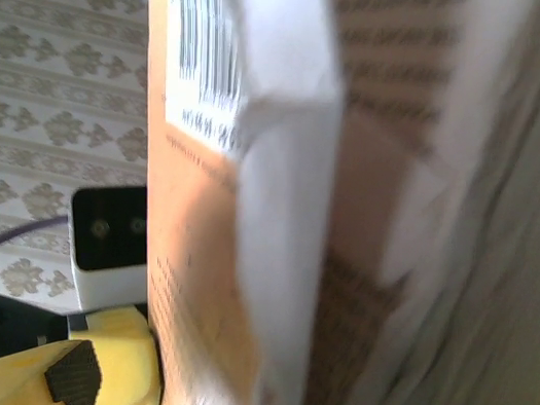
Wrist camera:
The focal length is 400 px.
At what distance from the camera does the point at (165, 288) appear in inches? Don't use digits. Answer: Four inches.
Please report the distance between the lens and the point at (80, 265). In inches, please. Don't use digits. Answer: Eight inches.
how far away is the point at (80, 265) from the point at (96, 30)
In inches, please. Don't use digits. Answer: Thirty inches.
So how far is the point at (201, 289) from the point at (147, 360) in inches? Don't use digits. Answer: Two inches.
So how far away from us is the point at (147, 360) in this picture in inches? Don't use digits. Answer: Five inches.
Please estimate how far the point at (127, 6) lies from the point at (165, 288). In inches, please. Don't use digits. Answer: Thirty-four inches.
